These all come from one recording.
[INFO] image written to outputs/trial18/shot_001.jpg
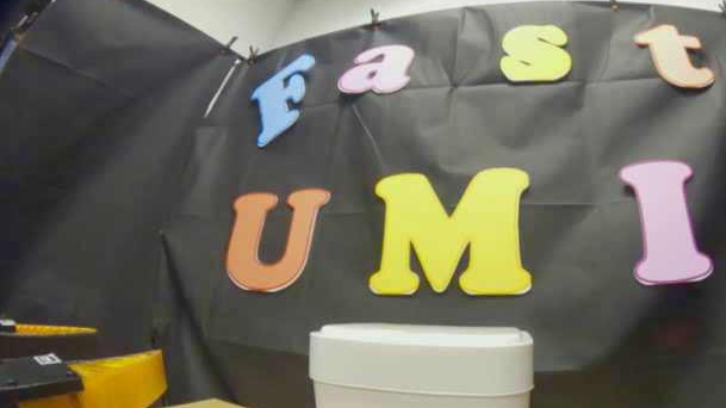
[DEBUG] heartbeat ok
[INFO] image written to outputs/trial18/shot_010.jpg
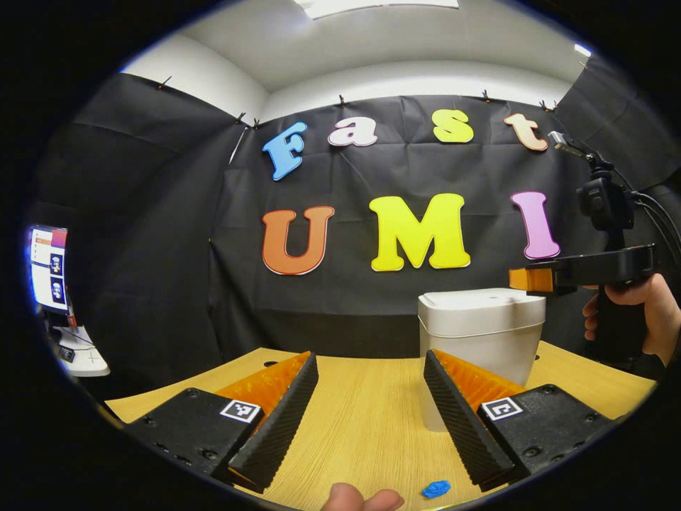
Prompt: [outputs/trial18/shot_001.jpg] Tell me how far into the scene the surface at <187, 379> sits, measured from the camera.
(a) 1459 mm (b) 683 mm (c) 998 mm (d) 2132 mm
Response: c

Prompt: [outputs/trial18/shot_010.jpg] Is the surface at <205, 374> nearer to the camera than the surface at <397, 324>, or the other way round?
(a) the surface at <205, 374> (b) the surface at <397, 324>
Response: a

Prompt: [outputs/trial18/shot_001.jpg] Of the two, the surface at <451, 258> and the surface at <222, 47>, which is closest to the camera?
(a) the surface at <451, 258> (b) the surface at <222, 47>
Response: a

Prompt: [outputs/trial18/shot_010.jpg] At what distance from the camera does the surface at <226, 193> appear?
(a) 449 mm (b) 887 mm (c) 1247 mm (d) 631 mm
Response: b

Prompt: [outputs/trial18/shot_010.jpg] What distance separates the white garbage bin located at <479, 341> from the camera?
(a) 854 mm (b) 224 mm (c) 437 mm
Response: b

